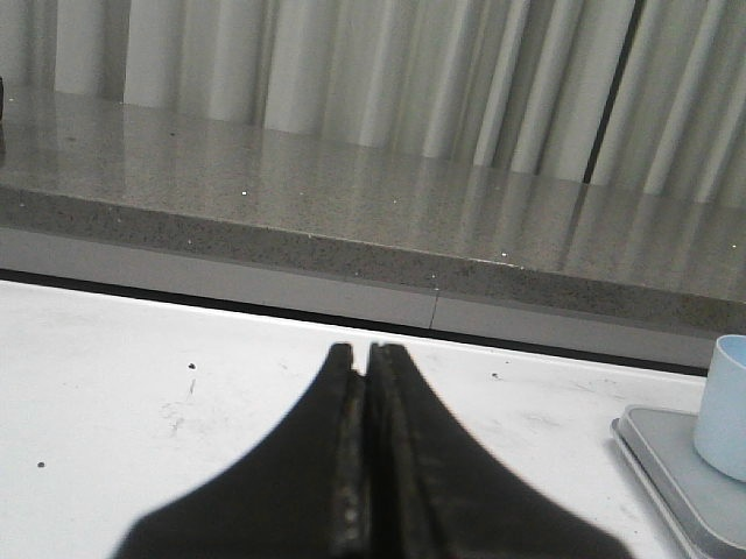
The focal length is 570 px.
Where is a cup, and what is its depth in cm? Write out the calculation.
Location: (720, 422)
Edges: (719, 338), (719, 469)
Size in the image = 469 - 338 = 131 px
Physical size ≈ 9.1 cm
Distance from the camera = focal length · physical size / size in the image = 570 · 9.1 / 131 = 39.6 cm
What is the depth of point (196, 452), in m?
0.388
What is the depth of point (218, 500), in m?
0.063
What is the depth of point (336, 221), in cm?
62.4
